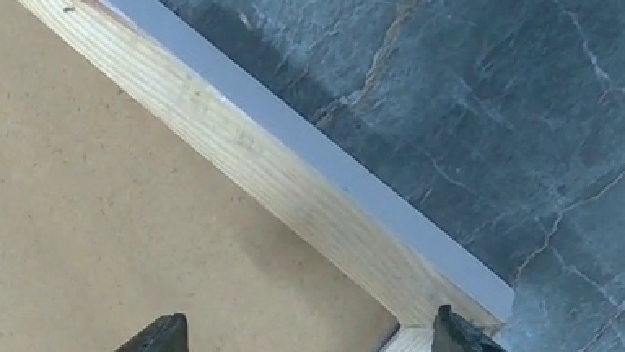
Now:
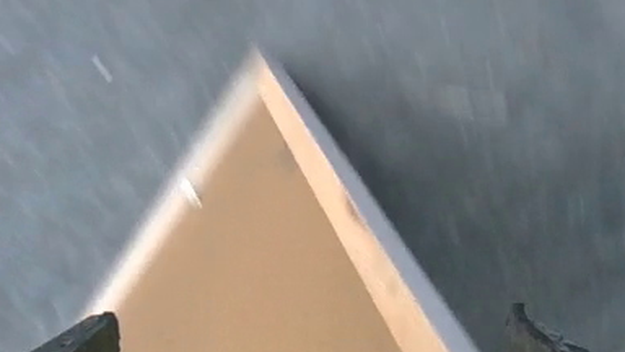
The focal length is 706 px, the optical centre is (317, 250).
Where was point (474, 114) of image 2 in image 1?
out of view
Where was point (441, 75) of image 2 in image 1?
out of view
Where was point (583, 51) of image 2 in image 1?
out of view
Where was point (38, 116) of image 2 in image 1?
out of view
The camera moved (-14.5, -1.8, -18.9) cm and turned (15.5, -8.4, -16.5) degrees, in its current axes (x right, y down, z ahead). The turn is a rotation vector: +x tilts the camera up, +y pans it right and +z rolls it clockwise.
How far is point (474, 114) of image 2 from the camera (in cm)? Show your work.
Match in image 1: out of view, so can't triangulate
Estimated depth: about 41.4 cm
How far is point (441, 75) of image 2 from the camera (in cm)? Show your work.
Match in image 1: out of view, so can't triangulate
Estimated depth: about 42.6 cm
